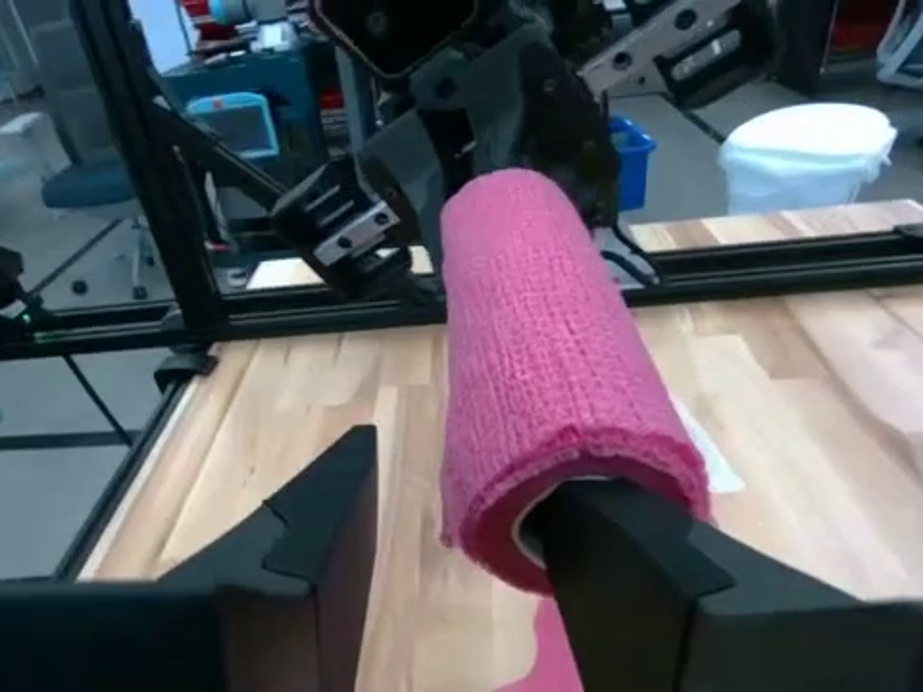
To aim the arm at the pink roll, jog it one centimetre right and two centimetres up.
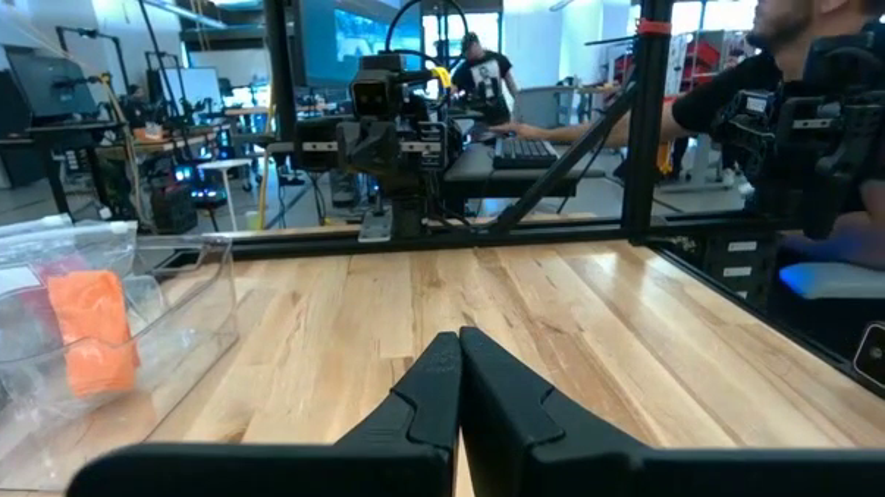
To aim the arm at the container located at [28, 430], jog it thirty-three centimetres left and twenty centimetres down.
